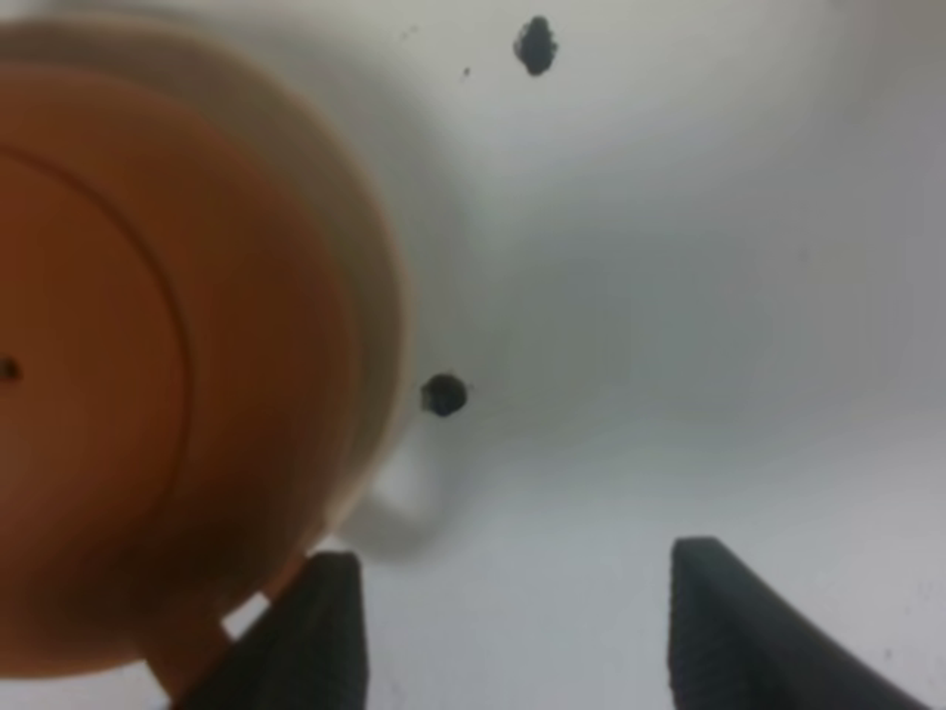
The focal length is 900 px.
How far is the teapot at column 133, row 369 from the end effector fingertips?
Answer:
about 53 mm
